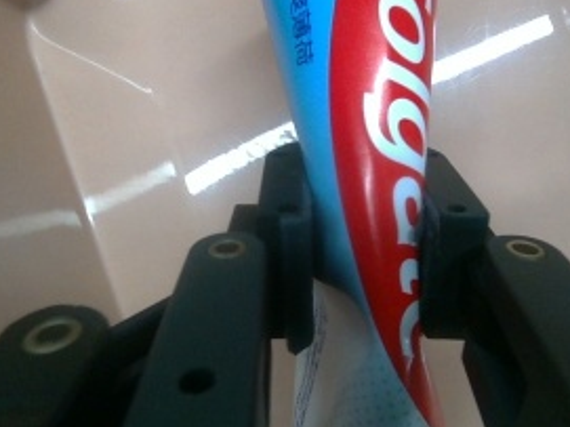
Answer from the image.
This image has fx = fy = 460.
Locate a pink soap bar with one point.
pink soap bar not visible
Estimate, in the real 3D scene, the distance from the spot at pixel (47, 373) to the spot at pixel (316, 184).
2 inches
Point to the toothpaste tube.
(379, 152)
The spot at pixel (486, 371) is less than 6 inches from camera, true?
yes
